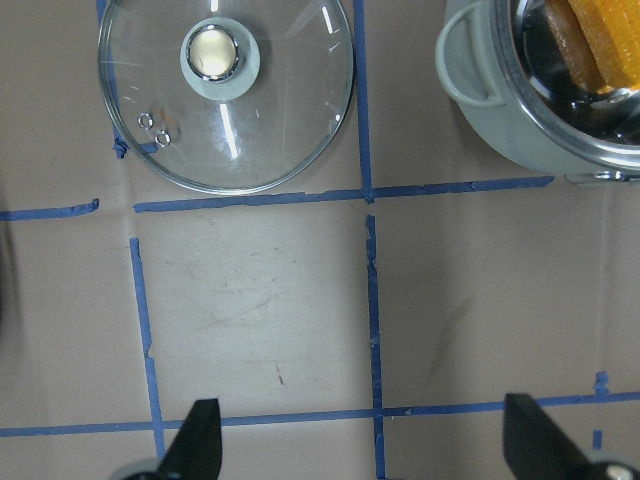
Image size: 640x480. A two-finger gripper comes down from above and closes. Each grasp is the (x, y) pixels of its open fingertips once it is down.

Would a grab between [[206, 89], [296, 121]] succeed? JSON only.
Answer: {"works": false, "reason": "finger_hits_object"}

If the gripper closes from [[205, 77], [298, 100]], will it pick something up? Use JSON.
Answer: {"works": false, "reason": "finger_hits_object"}

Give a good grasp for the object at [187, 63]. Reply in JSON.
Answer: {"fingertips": [[175, 53], [268, 61]]}

